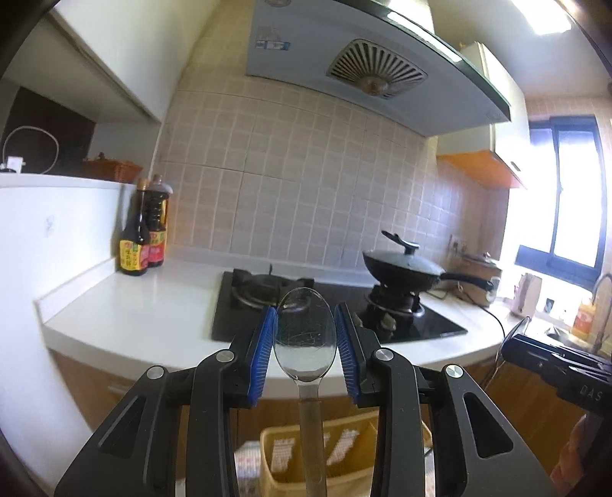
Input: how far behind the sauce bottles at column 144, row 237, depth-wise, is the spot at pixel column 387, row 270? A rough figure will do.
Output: ~127mm.
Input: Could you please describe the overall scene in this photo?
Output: This is a kitchen seen from a gripper-mounted camera, with a spoon-like utensil held upright between the gripper's fingers. A countertop runs along a tiled wall, with a stove, a covered pan and some bottles on it. A range hood hangs above, and there is a window on the right.
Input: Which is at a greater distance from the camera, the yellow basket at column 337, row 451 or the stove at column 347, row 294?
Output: The stove.
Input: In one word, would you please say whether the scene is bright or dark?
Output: Bright
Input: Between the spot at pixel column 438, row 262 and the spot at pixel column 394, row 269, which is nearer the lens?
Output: The spot at pixel column 394, row 269.
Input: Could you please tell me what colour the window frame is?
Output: The window frame is dark blue.
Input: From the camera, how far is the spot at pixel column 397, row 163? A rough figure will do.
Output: ~954mm.
